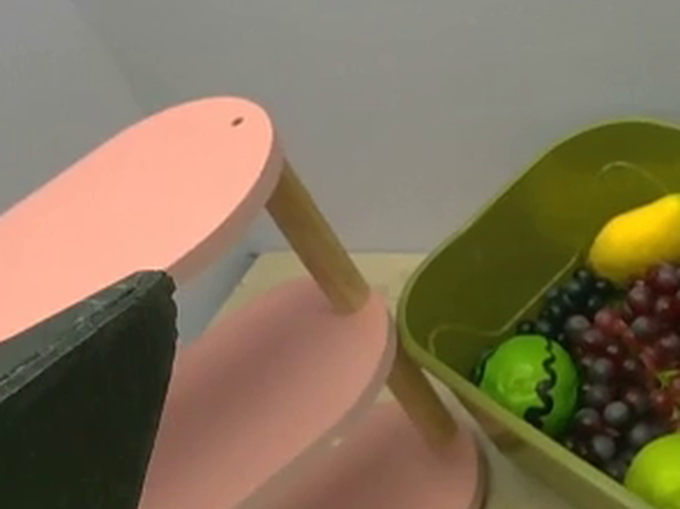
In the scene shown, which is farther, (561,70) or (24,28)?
(24,28)

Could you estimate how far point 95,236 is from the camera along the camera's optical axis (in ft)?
1.84

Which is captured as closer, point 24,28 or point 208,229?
point 208,229

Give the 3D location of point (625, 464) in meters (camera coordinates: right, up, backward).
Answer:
(0.194, -0.142, -0.611)

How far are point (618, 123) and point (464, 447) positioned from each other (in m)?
0.29

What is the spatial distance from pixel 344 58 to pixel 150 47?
248mm

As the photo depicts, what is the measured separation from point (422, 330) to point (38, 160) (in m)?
0.49

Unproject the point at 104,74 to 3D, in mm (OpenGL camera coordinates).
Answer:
(-259, 200, -1024)

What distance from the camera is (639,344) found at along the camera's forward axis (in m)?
0.67

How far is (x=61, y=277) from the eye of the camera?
542 mm

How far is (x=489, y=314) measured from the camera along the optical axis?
75.4cm

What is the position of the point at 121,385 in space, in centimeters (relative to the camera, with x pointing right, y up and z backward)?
(-3.0, -1.8, -13.0)

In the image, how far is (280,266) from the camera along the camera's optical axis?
112.5 centimetres

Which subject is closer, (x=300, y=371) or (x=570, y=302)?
(x=300, y=371)

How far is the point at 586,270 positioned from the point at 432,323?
15.4cm

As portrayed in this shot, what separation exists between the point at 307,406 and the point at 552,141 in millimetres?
344

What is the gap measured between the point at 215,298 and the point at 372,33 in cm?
46.3

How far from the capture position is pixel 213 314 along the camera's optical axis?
1.15 m

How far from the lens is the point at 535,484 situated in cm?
72.0

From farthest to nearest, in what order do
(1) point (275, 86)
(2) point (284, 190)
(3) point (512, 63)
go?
(1) point (275, 86) > (3) point (512, 63) > (2) point (284, 190)

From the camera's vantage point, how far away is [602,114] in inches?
29.42

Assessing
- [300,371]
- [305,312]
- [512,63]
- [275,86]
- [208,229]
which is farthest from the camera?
[275,86]

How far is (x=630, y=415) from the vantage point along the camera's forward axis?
62.7 cm
